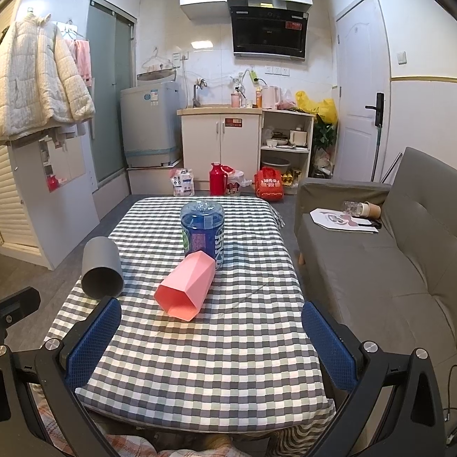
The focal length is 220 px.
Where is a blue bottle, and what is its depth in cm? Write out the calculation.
Position in the image: (204, 216)
Edges: (182, 234), (223, 234)
Size in the image = 223 − 182 = 41 px
Physical size ≈ 6.5 cm
Depth = focal length × physical size / size in the image = 220 × 6.5 / 41 = 34.9 cm
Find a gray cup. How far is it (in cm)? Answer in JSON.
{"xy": [102, 273], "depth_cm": 35.3}
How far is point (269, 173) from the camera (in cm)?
179.1
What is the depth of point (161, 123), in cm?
169.1
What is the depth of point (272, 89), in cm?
159.8
